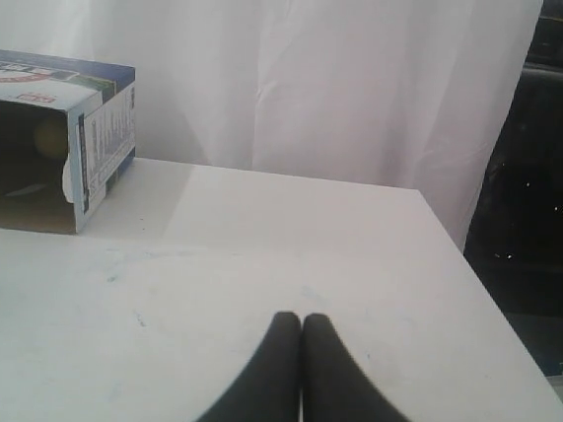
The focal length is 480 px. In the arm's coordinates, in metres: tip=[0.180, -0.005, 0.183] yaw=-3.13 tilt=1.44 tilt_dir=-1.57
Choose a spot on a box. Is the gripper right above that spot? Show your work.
Box: at (58, 112)
Where the gripper would land: below the picture
Gap right in the picture ~ -0.220 m
Gap up in the picture ~ 0.365 m
Picture right, in the arm's axes = (cos(yaw), sin(yaw)) = (cos(-3.13), sin(-3.13)) = (-1.000, -0.012)
Picture up, in the arm's axes = (-sin(yaw), cos(yaw)) = (0.012, -1.000)
Move = gap right * picture right + gap up * picture up = -0.220 * (-1.000, -0.012) + 0.365 * (0.012, -1.000) = (0.224, -0.362) m
Goal = tip + move = (0.180, -0.005) + (0.224, -0.362) = (0.404, -0.367) m
Length of the move = sqrt(0.224**2 + (-0.362)**2) = 0.426 m
Lined up (within 0.02 m)? 0.426 >= 0.02, so no
